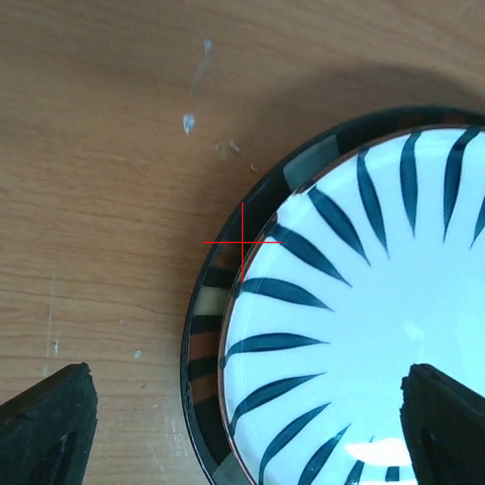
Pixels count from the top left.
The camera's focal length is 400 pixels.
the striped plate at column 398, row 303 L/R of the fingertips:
Right.
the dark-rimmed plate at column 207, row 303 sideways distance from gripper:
Left: 1.6 cm.
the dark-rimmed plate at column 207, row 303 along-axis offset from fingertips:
6.2 cm.
